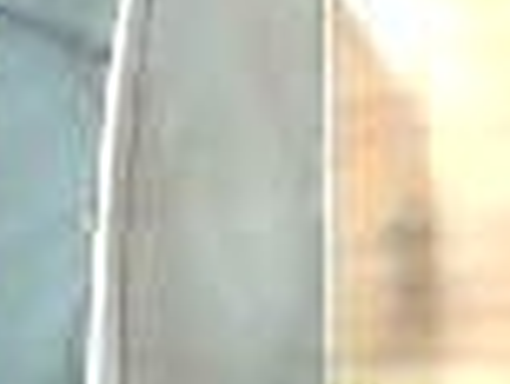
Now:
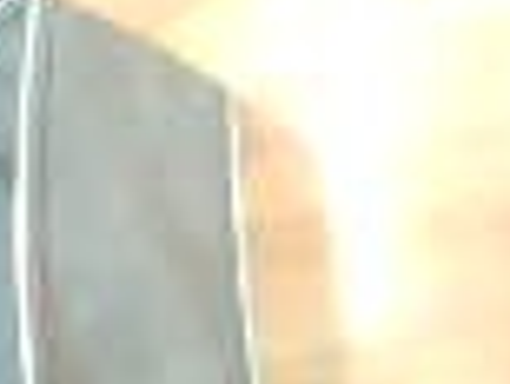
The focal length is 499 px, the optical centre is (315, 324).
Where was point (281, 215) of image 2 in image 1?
[368, 103]
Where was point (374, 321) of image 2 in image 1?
[464, 208]
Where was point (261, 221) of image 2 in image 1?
[346, 107]
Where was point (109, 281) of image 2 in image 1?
[201, 105]
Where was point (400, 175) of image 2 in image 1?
[502, 66]
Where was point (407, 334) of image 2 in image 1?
[500, 222]
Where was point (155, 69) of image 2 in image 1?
out of view
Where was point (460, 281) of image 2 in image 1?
out of view
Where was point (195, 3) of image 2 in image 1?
out of view
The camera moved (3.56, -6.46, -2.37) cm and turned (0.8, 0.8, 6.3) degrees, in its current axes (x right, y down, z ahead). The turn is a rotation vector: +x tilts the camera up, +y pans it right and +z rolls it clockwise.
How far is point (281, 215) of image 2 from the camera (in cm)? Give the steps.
In image 1: (368, 103)
Lens distortion: too large to triangulate
Depth by eye ≈ 31.2 cm
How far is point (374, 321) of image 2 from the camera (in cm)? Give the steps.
In image 1: (464, 208)
Lens distortion: too large to triangulate
Depth by eye ≈ 28.2 cm
